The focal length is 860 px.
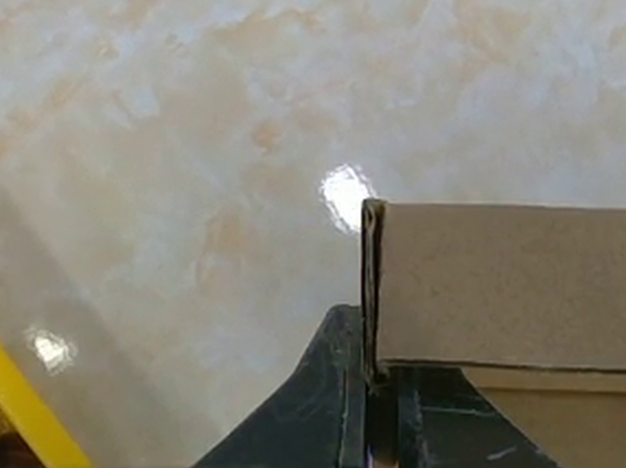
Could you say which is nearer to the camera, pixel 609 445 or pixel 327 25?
pixel 609 445

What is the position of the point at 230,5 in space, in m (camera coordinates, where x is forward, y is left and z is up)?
(0.393, 0.037, 0.104)

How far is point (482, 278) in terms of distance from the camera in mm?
107

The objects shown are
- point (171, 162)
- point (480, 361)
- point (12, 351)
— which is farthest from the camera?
point (171, 162)

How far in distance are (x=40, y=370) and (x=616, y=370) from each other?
0.983 ft

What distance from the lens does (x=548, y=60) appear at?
430mm

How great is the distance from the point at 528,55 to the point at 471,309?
35.0cm

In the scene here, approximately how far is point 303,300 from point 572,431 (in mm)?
221

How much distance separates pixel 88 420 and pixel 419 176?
7.18 inches

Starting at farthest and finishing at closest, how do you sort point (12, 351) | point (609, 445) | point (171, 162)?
point (171, 162) → point (12, 351) → point (609, 445)

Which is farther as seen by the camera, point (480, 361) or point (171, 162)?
point (171, 162)

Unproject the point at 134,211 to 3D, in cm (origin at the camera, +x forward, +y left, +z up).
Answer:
(37.3, 7.6, 1.0)

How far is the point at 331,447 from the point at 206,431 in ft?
0.969

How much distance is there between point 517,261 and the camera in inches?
4.23

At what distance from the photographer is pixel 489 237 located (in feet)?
0.359

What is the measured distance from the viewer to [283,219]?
0.388 m

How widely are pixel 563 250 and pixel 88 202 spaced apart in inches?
11.44

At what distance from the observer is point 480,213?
11.1cm

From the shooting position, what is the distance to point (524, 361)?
0.100 metres

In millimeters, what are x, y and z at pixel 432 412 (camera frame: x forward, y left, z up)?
(95, -13, -20)

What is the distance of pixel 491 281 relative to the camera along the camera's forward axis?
10.6 centimetres

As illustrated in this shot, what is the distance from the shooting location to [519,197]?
41.7cm

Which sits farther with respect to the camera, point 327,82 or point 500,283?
point 327,82
